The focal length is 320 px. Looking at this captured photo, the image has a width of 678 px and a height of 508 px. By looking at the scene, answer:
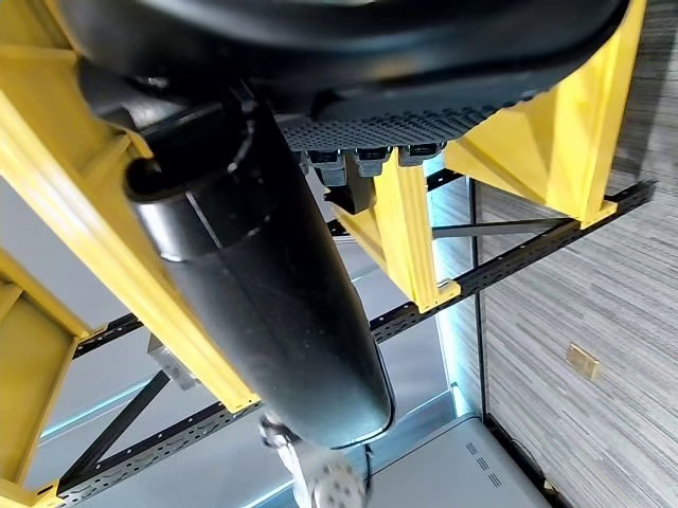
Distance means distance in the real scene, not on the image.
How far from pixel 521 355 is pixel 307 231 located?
1.564 meters

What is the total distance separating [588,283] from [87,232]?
3.883 ft

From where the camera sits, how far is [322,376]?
76 mm

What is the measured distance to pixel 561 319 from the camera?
1095mm

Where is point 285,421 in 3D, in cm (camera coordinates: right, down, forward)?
(-1.4, 4.2, 8.6)

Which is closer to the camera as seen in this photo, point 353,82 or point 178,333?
point 353,82

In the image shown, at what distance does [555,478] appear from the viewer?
4.899ft

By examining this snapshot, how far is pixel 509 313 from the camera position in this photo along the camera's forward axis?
4.360ft

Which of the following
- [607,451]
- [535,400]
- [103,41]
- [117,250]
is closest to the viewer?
[103,41]

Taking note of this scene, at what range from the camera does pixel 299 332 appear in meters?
0.068

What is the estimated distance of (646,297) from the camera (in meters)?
0.819

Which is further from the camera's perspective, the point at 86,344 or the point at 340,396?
the point at 86,344

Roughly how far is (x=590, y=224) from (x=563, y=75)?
2.666 feet

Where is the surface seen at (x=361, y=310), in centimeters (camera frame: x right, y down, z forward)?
(0.6, 1.2, 8.2)

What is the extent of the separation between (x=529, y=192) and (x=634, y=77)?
294mm

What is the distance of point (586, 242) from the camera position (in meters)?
0.914

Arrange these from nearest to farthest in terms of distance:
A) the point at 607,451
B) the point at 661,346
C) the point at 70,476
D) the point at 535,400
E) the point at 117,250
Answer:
the point at 117,250 → the point at 70,476 → the point at 661,346 → the point at 607,451 → the point at 535,400

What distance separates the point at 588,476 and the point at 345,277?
1.779 m

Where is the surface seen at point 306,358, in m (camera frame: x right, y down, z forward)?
(-0.007, 0.021, 0.071)

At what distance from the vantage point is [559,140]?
2.132ft

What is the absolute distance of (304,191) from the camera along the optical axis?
0.063 meters

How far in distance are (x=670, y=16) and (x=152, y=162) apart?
93.7cm

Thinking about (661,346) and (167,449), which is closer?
(167,449)
